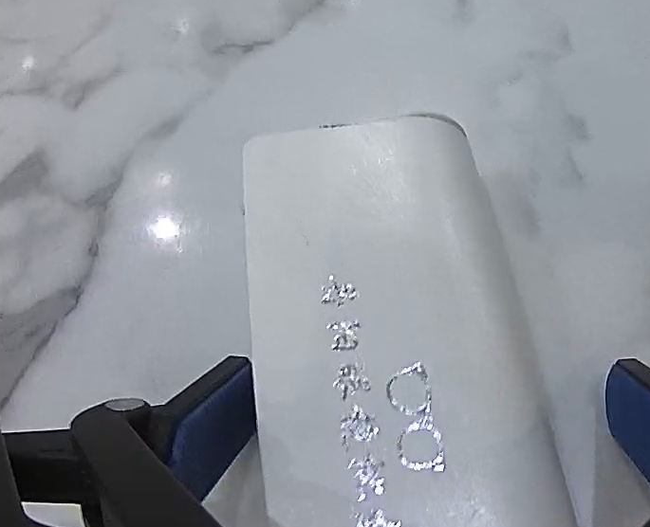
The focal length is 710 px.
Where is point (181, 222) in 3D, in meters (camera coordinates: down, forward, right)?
(-0.011, 0.194, -0.040)

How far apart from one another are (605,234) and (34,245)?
0.526 ft

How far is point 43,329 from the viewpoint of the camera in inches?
7.13

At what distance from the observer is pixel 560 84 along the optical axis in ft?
0.671

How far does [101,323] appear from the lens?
180mm

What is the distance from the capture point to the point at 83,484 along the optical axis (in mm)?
96

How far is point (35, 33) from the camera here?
0.250 m

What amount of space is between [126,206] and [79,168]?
0.025m

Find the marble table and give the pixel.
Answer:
(53, 101)

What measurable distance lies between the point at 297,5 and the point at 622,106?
117mm

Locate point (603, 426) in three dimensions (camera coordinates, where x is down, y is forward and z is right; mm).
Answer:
(38, 150, 62)

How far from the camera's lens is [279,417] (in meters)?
0.131

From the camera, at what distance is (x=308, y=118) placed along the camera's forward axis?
0.684 feet

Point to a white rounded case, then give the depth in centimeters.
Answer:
[404,329], 13.8 centimeters

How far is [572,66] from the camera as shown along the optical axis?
20.9 centimetres

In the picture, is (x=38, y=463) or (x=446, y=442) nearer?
(x=38, y=463)

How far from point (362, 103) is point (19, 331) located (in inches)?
4.71

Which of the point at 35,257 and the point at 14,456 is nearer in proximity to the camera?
the point at 14,456

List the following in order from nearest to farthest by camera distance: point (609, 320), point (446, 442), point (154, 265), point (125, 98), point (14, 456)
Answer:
point (14, 456) → point (446, 442) → point (609, 320) → point (154, 265) → point (125, 98)
